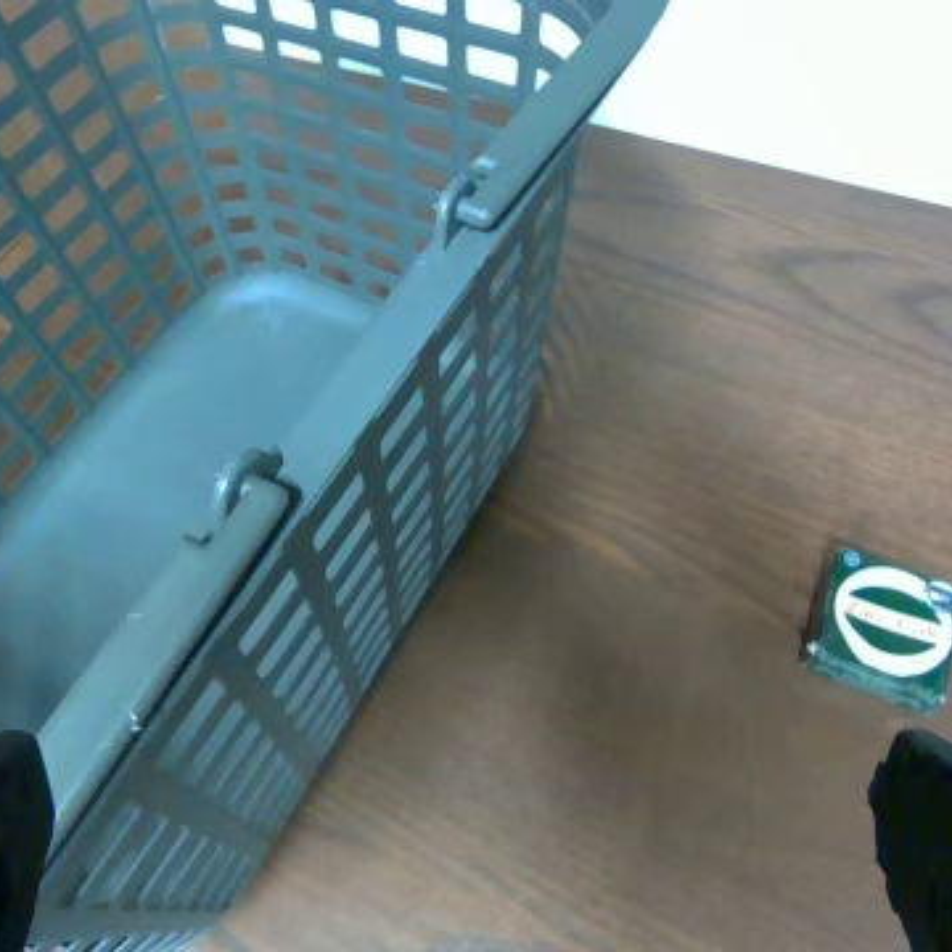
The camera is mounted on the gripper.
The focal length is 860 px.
By how much, and which way, is the green packet off to the side of the gripper? Measure in inches. Number only. Count left as positive.
-8.4
From the fingertips, how far forward (along the gripper axis) is the green packet? Measure in inches. Number only.
10.9
